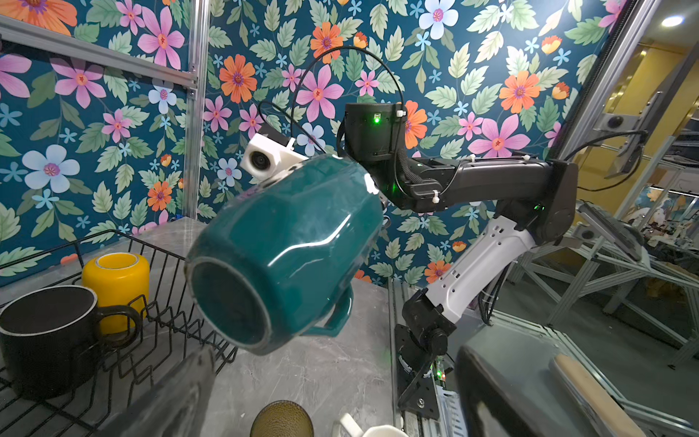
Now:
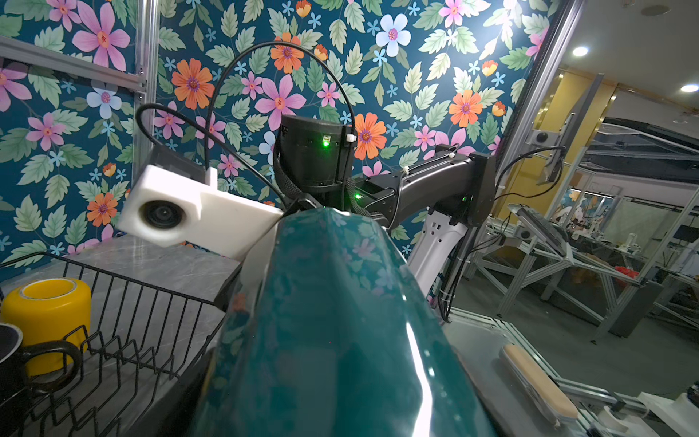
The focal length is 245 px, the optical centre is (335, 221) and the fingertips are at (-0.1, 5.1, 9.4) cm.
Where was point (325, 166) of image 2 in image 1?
[378, 139]
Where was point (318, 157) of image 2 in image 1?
[370, 132]
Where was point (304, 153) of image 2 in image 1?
[360, 130]
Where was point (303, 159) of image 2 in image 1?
[360, 135]
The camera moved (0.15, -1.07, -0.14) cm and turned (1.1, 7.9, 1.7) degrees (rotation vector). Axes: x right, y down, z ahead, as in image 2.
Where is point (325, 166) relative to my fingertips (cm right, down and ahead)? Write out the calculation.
Match in image 1: (378, 139)
Lens distortion: small, but non-square pixels can throw off triangulation
Depth ~ 22.8 cm
Right of the camera ~ -0.9 cm
Down from the camera ~ -4.7 cm
Offset = (right, down, depth) - fingertips = (-0.9, -4.7, 22.8) - (-0.1, 5.1, 9.4) = (-0.8, -9.8, 13.4) cm
Between the fingers? no
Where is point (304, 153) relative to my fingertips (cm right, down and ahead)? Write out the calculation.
Match in image 1: (360, 130)
Lens distortion: small, but non-square pixels can throw off triangulation
Depth ~ 21.7 cm
Right of the camera ~ -2.8 cm
Down from the camera ~ -5.6 cm
Offset = (right, down, depth) - fingertips = (-2.8, -5.6, 21.7) - (-0.1, 5.1, 9.4) = (-2.7, -10.7, 12.3) cm
Between the fingers? no
